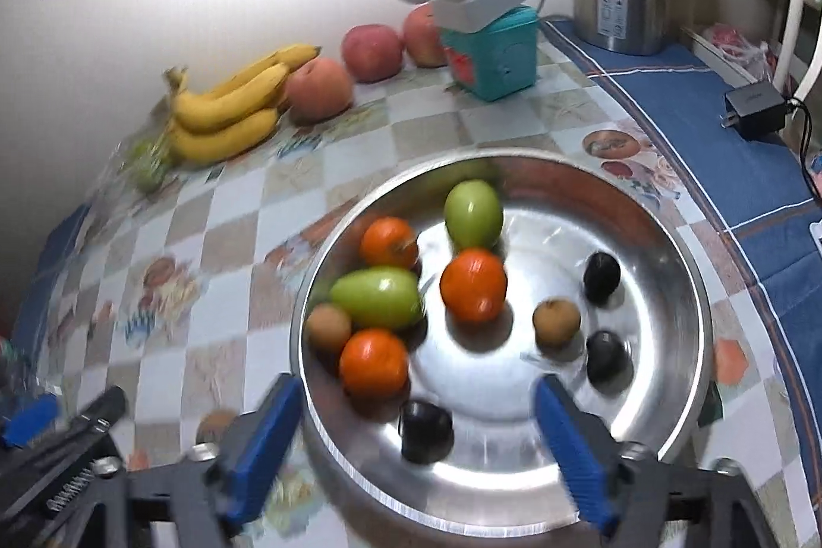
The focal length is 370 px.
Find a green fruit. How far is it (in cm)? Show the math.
Position in the image: (471, 207)
Endpoints: (444, 215), (503, 213)
Size in pixels = √((503 - 444)² + (215 - 213)²) = 59 px
Physical size ≈ 3.6 cm
Depth = focal length × physical size / size in pixels = 370 × 3.6 / 59 = 22.6 cm
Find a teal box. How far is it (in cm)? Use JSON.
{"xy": [494, 60], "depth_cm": 28.0}
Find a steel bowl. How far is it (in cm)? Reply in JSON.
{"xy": [498, 484], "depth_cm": 16.5}
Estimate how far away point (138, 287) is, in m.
0.31
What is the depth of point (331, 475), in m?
0.19
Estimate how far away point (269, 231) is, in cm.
29.6
